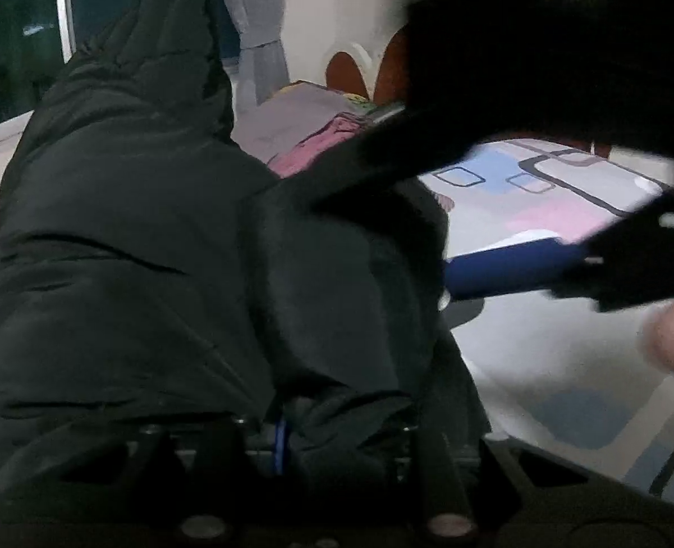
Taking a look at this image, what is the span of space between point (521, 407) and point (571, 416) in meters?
0.034

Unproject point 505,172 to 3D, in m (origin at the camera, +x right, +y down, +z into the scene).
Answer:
(0.267, -0.166, 0.614)

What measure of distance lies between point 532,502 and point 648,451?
0.692 feet

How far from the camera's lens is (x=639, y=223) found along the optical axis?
0.113 metres

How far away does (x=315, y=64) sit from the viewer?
1775 millimetres

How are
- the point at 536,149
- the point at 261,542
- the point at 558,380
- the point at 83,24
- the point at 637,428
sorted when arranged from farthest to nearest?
1. the point at 83,24
2. the point at 536,149
3. the point at 558,380
4. the point at 637,428
5. the point at 261,542

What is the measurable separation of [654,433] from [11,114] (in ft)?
6.390

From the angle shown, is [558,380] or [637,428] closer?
[637,428]

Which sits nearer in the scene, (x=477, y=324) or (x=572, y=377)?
(x=572, y=377)

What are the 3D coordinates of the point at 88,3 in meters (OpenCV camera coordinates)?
(-0.975, -1.110, 1.189)

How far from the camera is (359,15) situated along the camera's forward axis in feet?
5.081

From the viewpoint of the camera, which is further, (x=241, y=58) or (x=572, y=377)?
(x=241, y=58)

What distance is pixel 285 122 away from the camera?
1.408 meters

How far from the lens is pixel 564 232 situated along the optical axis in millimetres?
435

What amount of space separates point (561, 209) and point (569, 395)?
338 mm

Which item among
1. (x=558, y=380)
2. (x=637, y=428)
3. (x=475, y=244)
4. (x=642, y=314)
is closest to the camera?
(x=637, y=428)

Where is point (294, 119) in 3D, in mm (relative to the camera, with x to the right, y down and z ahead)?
(-148, -544, 1399)

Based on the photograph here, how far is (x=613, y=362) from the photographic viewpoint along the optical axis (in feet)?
0.831

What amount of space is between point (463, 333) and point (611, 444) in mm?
135

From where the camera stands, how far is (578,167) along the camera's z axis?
65.3cm

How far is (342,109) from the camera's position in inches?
52.84

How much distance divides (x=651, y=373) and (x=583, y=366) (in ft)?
0.198

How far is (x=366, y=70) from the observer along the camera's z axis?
1.555 metres
